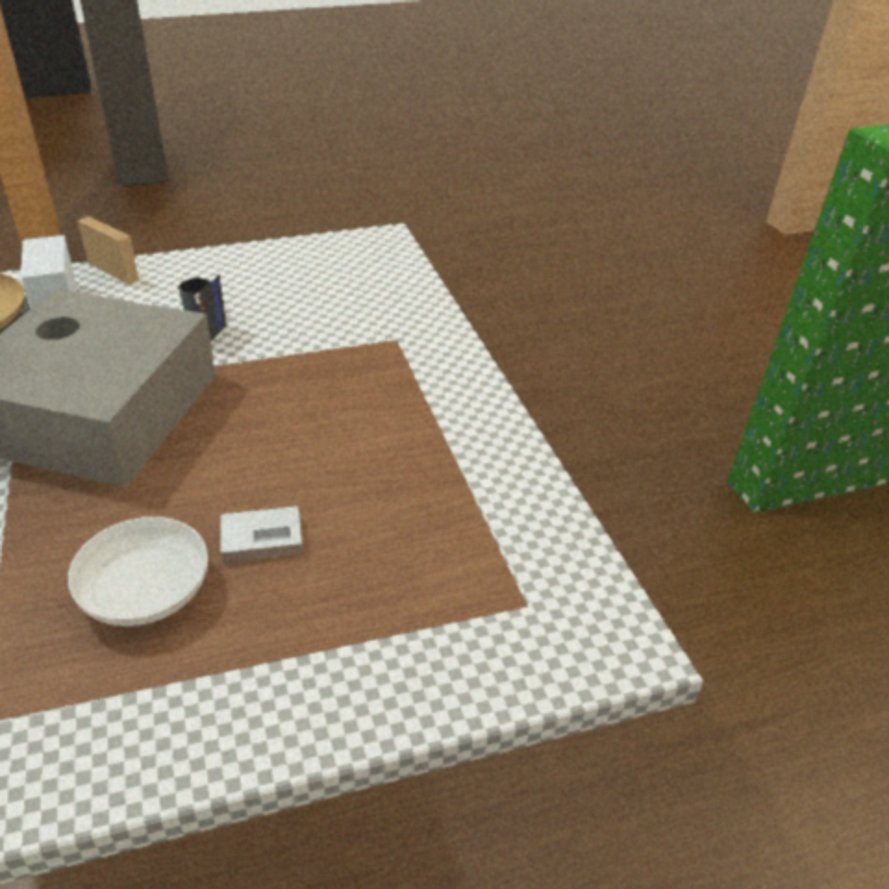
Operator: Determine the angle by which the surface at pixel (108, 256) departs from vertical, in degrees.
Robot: Approximately 0 degrees.
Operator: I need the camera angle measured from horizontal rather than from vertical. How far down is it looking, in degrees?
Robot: Approximately 40 degrees.
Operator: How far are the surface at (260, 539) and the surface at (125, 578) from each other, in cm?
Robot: Approximately 11.3 centimetres.
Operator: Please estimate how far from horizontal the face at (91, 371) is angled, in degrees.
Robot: Approximately 0 degrees.
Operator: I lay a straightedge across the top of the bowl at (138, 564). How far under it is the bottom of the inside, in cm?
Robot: Approximately 2.2 centimetres.
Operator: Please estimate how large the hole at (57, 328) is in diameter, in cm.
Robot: Approximately 4.3 centimetres.
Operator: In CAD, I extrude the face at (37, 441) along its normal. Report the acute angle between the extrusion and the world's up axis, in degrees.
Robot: Approximately 90 degrees.
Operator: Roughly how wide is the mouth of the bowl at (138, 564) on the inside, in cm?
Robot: Approximately 10.4 centimetres.
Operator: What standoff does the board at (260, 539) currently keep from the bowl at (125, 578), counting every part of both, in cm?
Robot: Approximately 1.5 centimetres.
